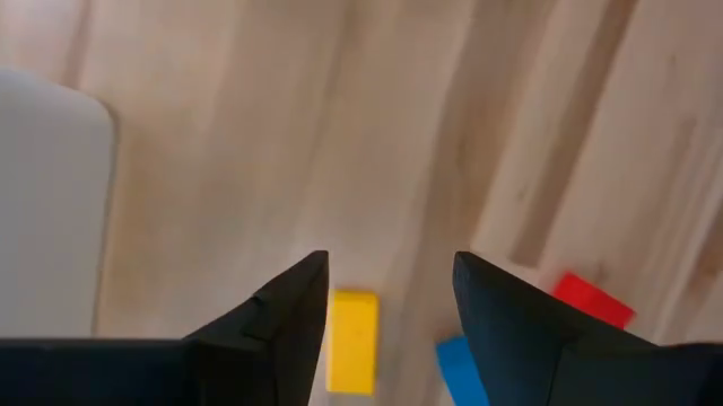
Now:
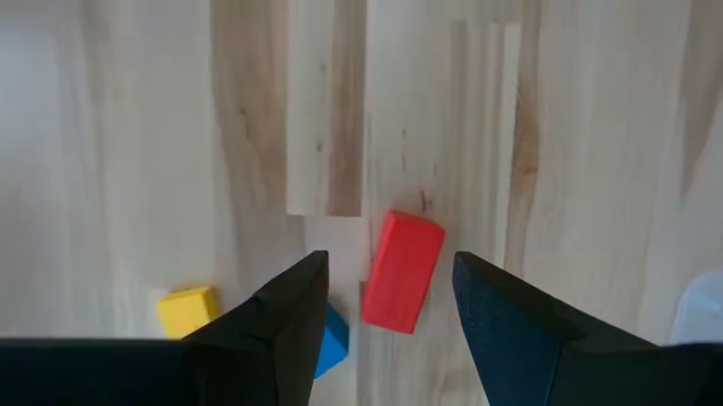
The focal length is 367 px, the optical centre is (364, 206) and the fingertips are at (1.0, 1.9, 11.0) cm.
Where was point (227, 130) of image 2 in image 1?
[441, 158]
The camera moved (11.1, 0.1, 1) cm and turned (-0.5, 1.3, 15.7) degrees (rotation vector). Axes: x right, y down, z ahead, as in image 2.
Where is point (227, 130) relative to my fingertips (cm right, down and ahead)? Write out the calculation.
Same point in image 1: (441, 158)
Lens distortion: small
With the camera's turn undone = (441, 158) rotated by (0.5, -1.3, -15.7) degrees = (416, 137)
Disparity in x = 416 − 227 = 189 px
Pixels from centre = 416 − 364 = 52 px
Depth = (focal length × move right − pixels from centre × move ahead) ÷ disparity = (367 × 11.1 − 52 × 1) ÷ 189 = (4073.7 − 52) ÷ 189 = 4021.7 ÷ 189 = 21.3 cm
Right of the camera = (x − centre x) × depth ÷ focal length = (227 − 364) × 21.3 ÷ 367 = -8.0 cm
Down from the camera = (y − centre y) × depth ÷ focal length = (130 − 206) × 21.3 ÷ 367 = -4.4 cm
Offset = (right, down, depth) − fingertips = (-8.0, -4.4, 21.3) − (1.0, 1.9, 11.0) = (-9.0, -6.3, 10.3) cm
If I closed now, would that point be between the fingertips? no
